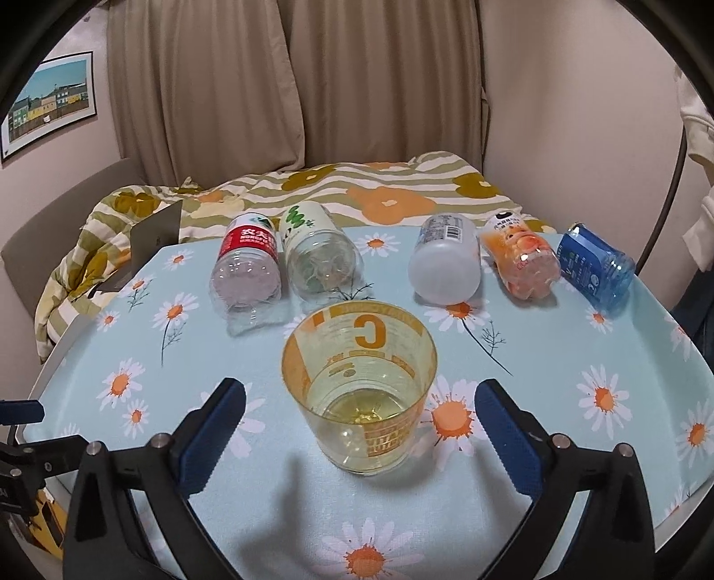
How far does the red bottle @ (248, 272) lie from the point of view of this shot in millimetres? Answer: About 208 millimeters.
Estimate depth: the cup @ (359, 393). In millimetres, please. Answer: About 166 millimeters.
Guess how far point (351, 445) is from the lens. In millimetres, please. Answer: About 102 millimeters.
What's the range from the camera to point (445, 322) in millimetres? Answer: About 220 millimeters.
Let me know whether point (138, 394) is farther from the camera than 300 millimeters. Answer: No.
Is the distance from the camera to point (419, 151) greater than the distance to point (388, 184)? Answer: Yes.
